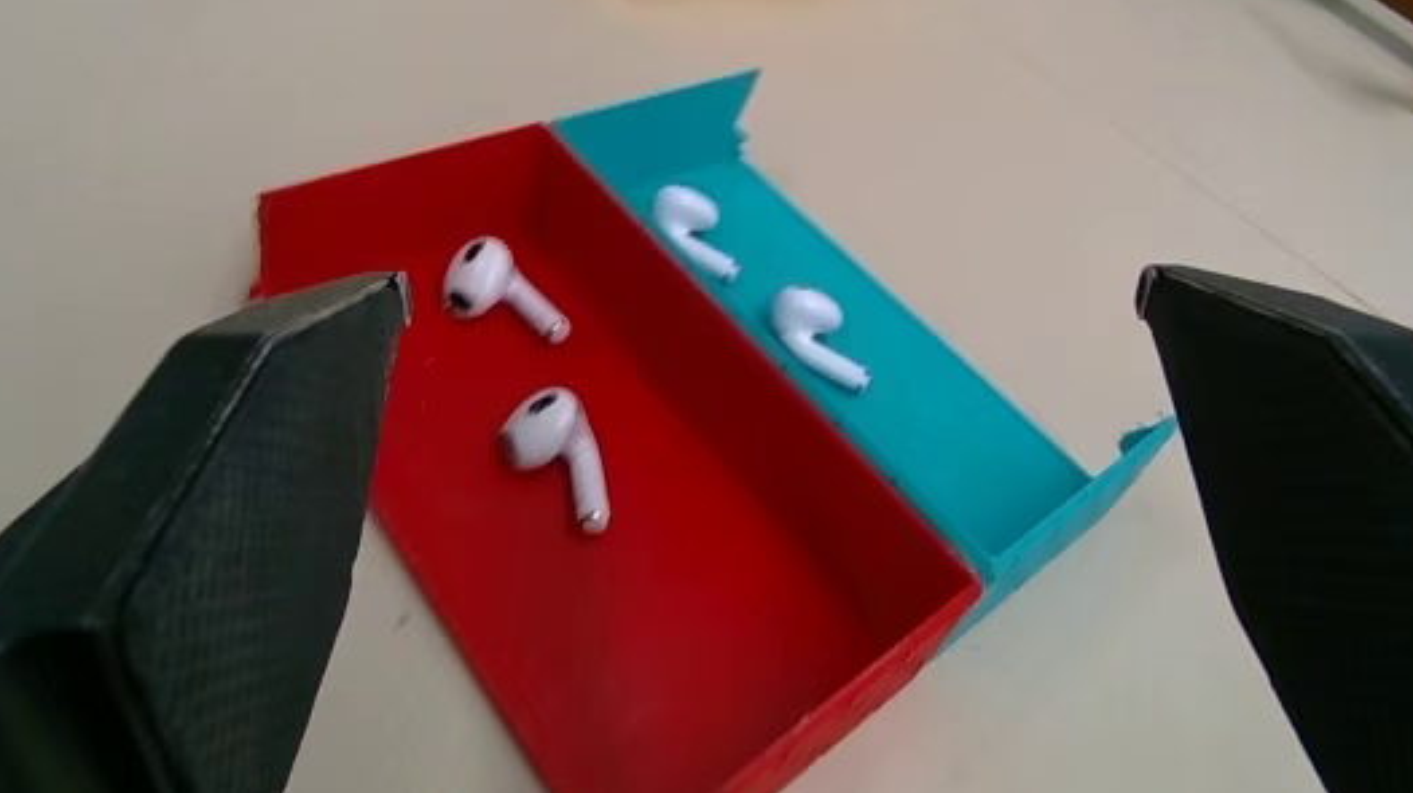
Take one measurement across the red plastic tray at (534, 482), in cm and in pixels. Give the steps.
Real size ≈ 8.6 cm
Opposite edges: (417, 580), (728, 320)
Size in the image = √((728 − 417)² + (580 − 320)²) = 405 px
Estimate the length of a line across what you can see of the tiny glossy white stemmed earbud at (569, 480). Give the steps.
Real size ≈ 3.4 cm
Opposite edges: (527, 397), (596, 534)
Size in the image = √((596 − 527)² + (534 − 397)²) = 153 px
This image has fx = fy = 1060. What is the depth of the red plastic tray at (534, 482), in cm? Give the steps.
Depth = focal length × real size / size in the image = 1060 × 8.6 / 405 = 22.5 cm
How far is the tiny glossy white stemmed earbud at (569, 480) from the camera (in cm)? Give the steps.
Depth = focal length × real size / size in the image = 1060 × 3.4 / 153 = 23.6 cm
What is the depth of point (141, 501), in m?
0.060
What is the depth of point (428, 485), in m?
0.225
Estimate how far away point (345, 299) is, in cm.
8.7
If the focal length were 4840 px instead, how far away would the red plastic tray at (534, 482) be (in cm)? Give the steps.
Depth = focal length × real size / size in the image = 4840 × 8.6 / 405 = 102.8 cm
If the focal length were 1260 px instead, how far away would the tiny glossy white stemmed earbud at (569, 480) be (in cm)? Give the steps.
Depth = focal length × real size / size in the image = 1260 × 3.4 / 153 = 28.0 cm
